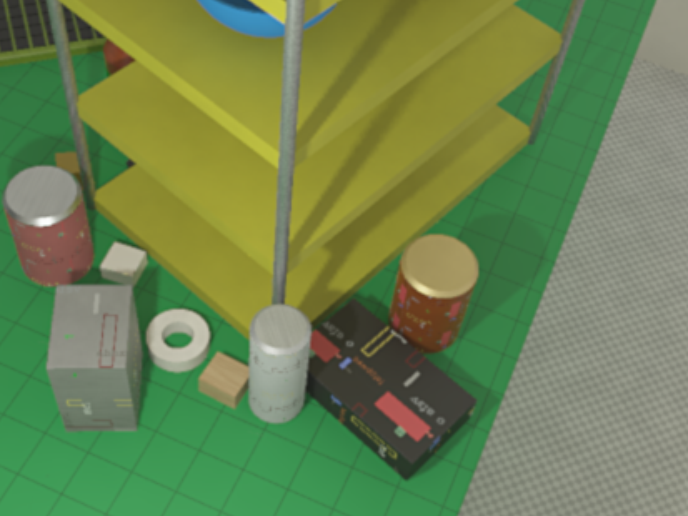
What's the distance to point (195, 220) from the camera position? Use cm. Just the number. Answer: 108.7
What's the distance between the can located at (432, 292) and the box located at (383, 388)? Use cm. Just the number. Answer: 10.2
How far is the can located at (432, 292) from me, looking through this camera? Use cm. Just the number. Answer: 94.6
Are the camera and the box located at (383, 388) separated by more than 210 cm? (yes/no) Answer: No.
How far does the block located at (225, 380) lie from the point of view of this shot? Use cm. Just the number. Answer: 96.8
